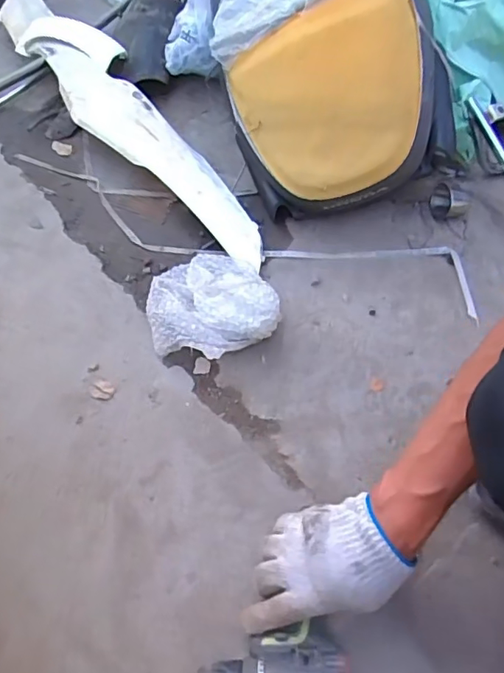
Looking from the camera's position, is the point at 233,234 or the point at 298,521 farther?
the point at 233,234

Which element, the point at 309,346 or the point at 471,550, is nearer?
the point at 471,550

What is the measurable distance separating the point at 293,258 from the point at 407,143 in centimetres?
22.8

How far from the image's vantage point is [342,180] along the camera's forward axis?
0.715 metres

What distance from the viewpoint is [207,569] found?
583 mm

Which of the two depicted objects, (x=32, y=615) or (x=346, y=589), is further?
(x=32, y=615)

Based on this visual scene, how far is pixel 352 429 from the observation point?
0.658m

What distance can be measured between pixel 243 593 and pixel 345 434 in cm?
20.8

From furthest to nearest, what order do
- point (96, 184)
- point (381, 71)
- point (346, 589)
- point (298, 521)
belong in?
point (96, 184) → point (381, 71) → point (298, 521) → point (346, 589)

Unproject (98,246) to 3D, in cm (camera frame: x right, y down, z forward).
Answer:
(-24.4, -14.4, 81.6)

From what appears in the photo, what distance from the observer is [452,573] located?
57.4cm

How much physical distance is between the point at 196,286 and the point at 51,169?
1.337 feet

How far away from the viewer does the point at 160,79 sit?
0.948 meters

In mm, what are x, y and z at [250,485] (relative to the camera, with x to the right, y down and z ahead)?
(-2, 170, 628)

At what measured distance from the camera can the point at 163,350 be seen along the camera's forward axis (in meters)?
0.698

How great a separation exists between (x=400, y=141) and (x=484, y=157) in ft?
0.913

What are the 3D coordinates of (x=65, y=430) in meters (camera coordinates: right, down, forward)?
(-0.233, 0.114, 0.660)

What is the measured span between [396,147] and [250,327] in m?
0.312

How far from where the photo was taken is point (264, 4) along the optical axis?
749 mm

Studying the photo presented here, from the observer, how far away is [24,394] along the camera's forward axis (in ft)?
2.235

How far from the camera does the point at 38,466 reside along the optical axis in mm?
636

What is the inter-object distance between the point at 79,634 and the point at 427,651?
0.341m

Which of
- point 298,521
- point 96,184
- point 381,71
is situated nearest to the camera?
point 298,521
